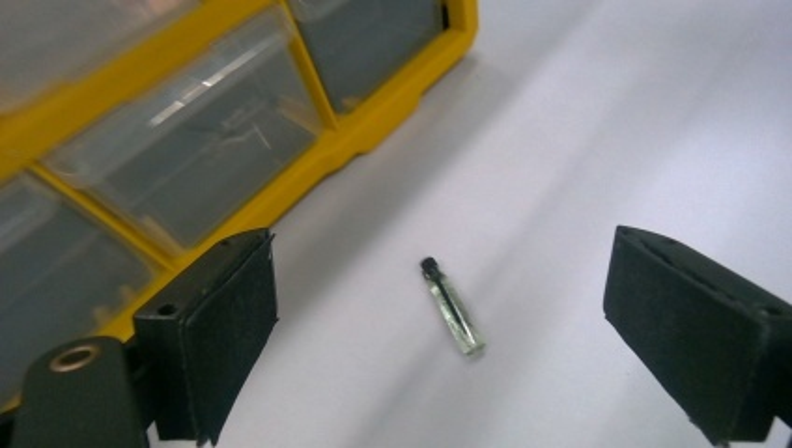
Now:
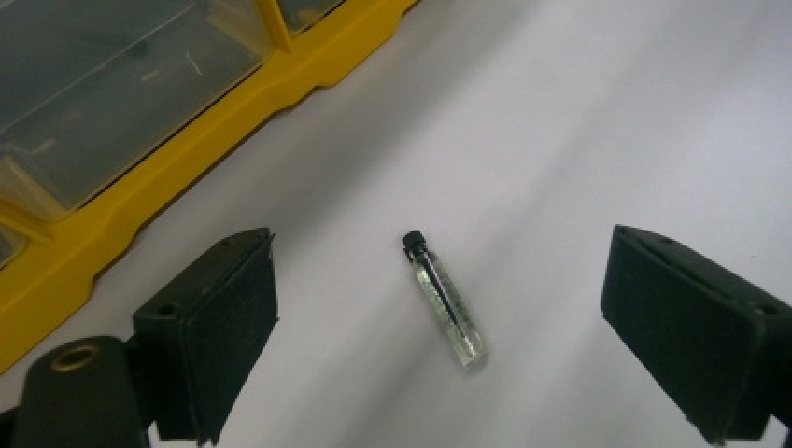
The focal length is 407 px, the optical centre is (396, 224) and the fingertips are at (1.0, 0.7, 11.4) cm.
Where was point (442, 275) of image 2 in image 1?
[450, 288]
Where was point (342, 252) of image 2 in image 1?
[375, 275]
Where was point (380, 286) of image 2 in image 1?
[402, 300]
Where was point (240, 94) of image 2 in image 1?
[300, 162]
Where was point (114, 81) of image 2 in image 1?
[215, 158]
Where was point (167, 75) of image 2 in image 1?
[247, 151]
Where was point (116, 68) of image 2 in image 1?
[214, 149]
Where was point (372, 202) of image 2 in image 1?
[398, 237]
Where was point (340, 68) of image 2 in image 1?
[374, 139]
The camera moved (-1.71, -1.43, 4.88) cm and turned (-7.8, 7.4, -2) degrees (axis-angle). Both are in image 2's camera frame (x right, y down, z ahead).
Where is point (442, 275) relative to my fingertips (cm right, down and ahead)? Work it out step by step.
Match in image 1: (450, 288)
Lens distortion: small
Corrected for the turn = (450, 288) rotated by (7.8, -7.4, 2) degrees = (395, 233)
Parallax in x = 395 − 442 = -47 px
Pixels from centre = 395 − 396 = -1 px
Depth = (focal length × move right − pixels from centre × move ahead) ÷ parallax = (407 × (-1.71) − (-1) × 4.88) ÷ (-47) = (-695.97 − (-4.88)) ÷ (-47) = -691.09 ÷ (-47) = 14.7 cm
Right of the camera = (x − centre x) × depth ÷ focal length = (442 − 396) × 14.7 ÷ 407 = 1.7 cm
Down from the camera = (y − centre y) × depth ÷ focal length = (275 − 224) × 14.7 ÷ 407 = 1.8 cm
From the fingertips = (right, down, depth) − fingertips = (1.7, 1.8, 14.7) − (1.0, 0.7, 11.4) = (0.7, 1.1, 3.3) cm
If I closed now, would that point be between the fingertips? no
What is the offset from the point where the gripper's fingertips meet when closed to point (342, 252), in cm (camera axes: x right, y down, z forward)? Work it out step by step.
Match in image 1: (375, 275)
Lens distortion: small
Corrected for the turn = (375, 275) rotated by (7.8, -7.4, 2) degrees = (321, 218)
Parallax in y = 218 − 252 = -34 px
Pixels from centre = 218 − 224 = -6 px
Depth = (focal length × move down − pixels from centre × move ahead) ÷ parallax = (407 × (-1.43) − (-6) × 4.88) ÷ (-34) = (-582.01 − (-29.28)) ÷ (-34) = -552.73 ÷ (-34) = 16.3 cm
Right of the camera = (x − centre x) × depth ÷ focal length = (342 − 396) × 16.3 ÷ 407 = -2.2 cm
Down from the camera = (y − centre y) × depth ÷ focal length = (252 − 224) × 16.3 ÷ 407 = 1.1 cm
From the fingertips = (right, down, depth) − fingertips = (-2.2, 1.1, 16.3) − (1.0, 0.7, 11.4) = (-3.2, 0.4, 4.9) cm
If I closed now, would that point be between the fingertips? no
